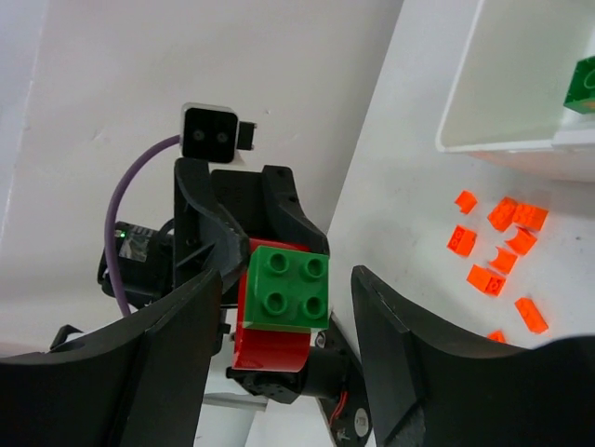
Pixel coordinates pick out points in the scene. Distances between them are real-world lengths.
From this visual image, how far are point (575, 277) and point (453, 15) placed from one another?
373 millimetres

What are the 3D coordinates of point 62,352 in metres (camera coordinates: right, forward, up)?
(-0.044, 0.067, -0.023)

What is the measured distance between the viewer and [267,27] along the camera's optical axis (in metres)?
0.65

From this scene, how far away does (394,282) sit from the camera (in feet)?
1.43

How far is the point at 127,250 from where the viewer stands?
295mm

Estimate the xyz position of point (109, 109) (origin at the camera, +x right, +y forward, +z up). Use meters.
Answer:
(-0.328, 0.628, 0.201)

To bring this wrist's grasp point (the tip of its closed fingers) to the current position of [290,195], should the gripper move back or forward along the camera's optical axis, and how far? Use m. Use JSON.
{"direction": "forward", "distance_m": 0.106}

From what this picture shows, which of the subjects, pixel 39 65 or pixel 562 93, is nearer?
pixel 562 93

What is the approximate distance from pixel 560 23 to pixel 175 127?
57.4 cm

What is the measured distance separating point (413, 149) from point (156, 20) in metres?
0.48

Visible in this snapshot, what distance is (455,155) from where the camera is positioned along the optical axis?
38.6cm

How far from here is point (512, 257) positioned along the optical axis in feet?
0.93

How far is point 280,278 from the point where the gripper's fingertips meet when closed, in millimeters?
4

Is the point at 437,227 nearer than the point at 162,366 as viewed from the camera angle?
No

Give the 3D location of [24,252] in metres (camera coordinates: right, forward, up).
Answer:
(-0.493, 0.651, -0.048)

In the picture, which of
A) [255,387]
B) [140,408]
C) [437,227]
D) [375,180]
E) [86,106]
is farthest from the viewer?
[86,106]

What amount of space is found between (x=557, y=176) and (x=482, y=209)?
0.09 metres

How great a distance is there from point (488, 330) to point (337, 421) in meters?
0.26

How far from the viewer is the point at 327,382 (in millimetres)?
455

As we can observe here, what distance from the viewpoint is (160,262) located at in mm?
301

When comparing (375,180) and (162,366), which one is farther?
(375,180)

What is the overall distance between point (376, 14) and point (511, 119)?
0.53 m

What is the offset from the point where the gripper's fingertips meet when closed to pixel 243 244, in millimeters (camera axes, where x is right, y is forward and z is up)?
(-20, 18, 11)

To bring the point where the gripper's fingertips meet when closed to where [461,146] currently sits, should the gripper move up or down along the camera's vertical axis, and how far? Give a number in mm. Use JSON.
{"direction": "up", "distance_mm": 70}

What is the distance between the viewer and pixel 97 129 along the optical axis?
24.86 inches

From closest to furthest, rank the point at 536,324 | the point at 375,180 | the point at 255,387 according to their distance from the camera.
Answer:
the point at 536,324, the point at 255,387, the point at 375,180

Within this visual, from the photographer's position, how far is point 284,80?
68.3cm
